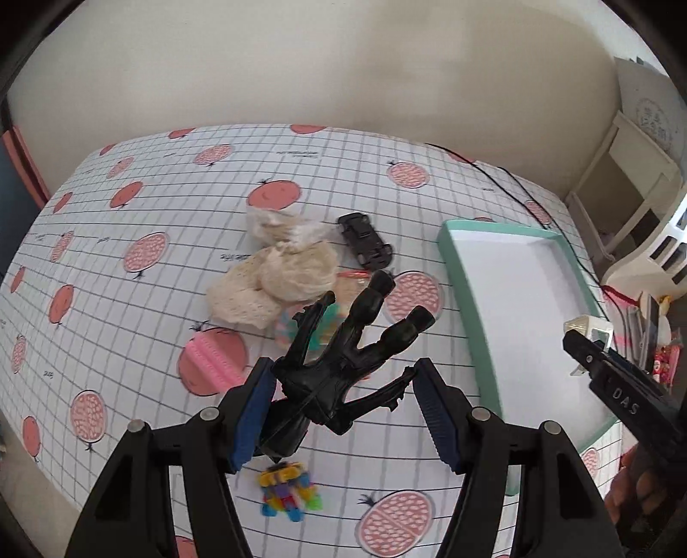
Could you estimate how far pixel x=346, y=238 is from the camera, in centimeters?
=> roughly 25.8 centimetres
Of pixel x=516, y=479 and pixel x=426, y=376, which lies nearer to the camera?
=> pixel x=426, y=376
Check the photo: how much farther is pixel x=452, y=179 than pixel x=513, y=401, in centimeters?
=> roughly 16.0 centimetres
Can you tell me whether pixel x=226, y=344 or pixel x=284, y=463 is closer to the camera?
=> pixel x=284, y=463
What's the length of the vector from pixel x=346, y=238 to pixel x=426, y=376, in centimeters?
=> roughly 18.7 centimetres
